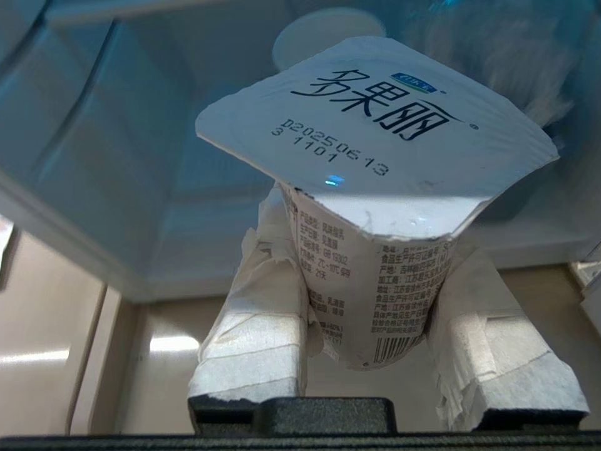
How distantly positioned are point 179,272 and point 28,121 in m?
0.142

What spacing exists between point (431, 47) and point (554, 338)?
22.4 cm

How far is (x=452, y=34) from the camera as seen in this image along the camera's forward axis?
20.5 cm

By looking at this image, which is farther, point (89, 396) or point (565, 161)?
point (89, 396)

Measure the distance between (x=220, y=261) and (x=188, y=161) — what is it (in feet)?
0.350

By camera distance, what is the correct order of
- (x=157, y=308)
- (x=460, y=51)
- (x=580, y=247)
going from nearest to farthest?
1. (x=460, y=51)
2. (x=580, y=247)
3. (x=157, y=308)

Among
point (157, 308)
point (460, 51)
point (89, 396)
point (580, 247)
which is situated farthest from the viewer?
point (157, 308)

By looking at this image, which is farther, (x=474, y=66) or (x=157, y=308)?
(x=157, y=308)

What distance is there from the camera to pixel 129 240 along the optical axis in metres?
0.301

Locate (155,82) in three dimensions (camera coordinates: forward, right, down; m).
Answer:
(0.336, -0.117, -0.116)

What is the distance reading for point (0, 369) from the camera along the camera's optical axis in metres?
0.367

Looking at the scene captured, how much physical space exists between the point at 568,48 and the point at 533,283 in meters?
0.182

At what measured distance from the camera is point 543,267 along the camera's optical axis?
0.308 meters

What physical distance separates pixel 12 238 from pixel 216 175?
0.814 feet

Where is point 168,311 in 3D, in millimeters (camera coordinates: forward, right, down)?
(360, -114, 74)

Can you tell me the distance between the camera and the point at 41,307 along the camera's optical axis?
0.391 metres

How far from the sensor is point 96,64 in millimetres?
271

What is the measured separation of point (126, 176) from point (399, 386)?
9.77 inches

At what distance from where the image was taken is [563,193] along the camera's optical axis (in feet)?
0.901

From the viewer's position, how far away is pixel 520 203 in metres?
0.255

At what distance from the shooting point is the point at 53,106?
0.238 meters

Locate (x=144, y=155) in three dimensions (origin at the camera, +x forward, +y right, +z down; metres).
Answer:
(0.320, -0.119, -0.054)

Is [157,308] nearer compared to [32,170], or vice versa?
[32,170]
